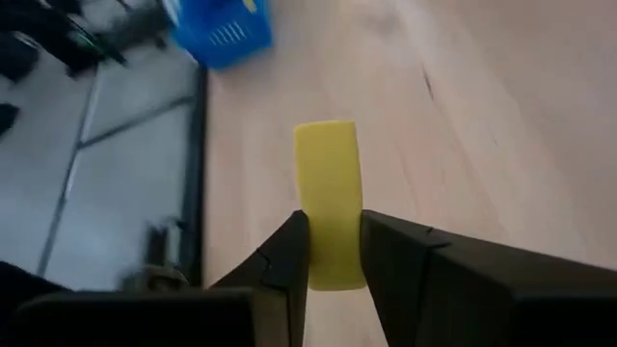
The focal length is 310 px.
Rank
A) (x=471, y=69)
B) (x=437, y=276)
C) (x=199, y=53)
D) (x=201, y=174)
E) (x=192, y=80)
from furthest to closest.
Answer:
(x=192, y=80), (x=199, y=53), (x=201, y=174), (x=471, y=69), (x=437, y=276)

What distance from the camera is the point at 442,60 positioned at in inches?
10.82

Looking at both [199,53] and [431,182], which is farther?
[199,53]

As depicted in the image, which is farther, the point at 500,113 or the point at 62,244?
the point at 62,244

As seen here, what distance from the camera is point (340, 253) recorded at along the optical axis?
10.2 cm

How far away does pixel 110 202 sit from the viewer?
59.92 inches

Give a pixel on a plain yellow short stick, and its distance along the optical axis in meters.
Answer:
(328,203), 0.103 meters

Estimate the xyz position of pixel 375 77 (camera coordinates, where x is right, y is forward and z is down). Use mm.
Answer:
(64, 295, -89)

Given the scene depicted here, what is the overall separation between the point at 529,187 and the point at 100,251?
5.418 feet

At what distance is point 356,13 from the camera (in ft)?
1.131

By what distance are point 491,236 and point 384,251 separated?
0.155 m

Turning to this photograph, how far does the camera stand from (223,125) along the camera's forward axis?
349 mm

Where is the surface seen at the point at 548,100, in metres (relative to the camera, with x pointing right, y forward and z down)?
(0.175, 0.225, -0.052)

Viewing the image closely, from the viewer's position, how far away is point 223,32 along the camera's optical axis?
1.144 ft

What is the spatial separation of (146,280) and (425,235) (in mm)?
217

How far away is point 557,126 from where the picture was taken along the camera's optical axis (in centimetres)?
21.5

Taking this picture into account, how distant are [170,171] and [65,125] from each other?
2.535 metres

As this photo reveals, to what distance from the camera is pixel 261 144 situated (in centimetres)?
31.4
